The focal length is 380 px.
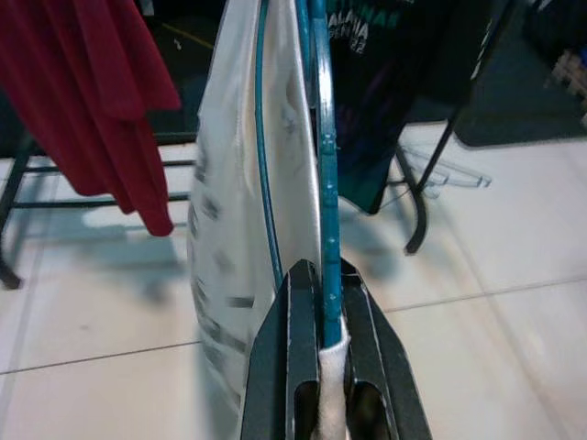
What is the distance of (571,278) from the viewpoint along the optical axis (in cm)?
94.2

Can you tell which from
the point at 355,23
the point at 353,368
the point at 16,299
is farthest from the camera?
the point at 16,299

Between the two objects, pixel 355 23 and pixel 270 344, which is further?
pixel 355 23

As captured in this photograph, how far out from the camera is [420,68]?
1.866 ft

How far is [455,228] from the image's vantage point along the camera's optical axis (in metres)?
0.998

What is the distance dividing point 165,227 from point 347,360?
760 millimetres

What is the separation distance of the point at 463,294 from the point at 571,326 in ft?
0.867

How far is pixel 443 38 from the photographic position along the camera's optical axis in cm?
52.8

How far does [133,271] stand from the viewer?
0.854 m

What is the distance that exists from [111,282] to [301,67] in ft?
2.830

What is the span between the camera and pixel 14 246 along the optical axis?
0.862 m

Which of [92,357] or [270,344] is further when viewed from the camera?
[92,357]

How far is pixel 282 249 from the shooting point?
0.430 ft

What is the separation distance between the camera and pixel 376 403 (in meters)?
0.065

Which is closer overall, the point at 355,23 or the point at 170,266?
the point at 355,23

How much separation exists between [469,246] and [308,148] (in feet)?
3.268

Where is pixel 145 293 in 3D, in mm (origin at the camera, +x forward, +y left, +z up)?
(829, 330, -172)

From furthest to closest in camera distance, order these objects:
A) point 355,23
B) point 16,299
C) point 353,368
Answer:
point 16,299 → point 355,23 → point 353,368

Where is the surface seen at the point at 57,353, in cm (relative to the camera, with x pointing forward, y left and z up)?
(74.3, 47.3, -27.5)

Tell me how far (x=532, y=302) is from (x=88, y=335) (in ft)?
3.346

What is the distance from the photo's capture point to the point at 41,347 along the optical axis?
2.447 feet

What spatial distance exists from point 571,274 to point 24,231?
1.369 m

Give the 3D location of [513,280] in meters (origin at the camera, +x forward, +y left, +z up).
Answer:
(0.926, -0.556, -0.160)
